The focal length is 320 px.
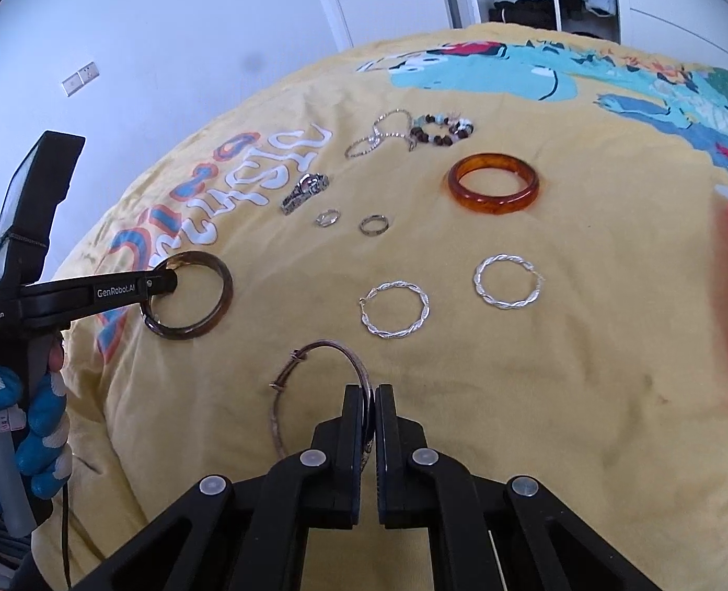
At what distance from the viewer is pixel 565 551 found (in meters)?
0.041

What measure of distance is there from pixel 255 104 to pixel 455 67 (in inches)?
17.88

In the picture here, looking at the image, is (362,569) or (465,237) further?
(465,237)

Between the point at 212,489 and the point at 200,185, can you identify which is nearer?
the point at 212,489

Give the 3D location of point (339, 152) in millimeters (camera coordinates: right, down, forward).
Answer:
(-27, -158, 332)

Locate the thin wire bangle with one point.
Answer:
(319,347)

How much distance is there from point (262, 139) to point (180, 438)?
0.413 meters

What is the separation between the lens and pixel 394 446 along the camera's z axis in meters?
0.082

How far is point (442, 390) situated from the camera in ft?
0.478

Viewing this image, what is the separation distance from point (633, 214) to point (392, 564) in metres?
0.273

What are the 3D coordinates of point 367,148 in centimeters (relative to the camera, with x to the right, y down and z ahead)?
(0.4, -15.9, 32.3)

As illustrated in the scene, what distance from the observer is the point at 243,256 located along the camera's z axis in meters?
0.249

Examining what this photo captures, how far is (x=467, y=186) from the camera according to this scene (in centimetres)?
23.8

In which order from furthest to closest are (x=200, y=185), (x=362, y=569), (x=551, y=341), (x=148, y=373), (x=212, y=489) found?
(x=200, y=185) → (x=148, y=373) → (x=551, y=341) → (x=362, y=569) → (x=212, y=489)

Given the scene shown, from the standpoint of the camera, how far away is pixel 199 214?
0.302 meters

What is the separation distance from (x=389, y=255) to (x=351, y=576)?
0.611 ft

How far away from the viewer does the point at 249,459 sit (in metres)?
0.144

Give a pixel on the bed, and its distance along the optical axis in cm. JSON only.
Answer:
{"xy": [570, 426], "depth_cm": 11.6}

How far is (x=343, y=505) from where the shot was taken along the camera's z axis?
6.3 cm
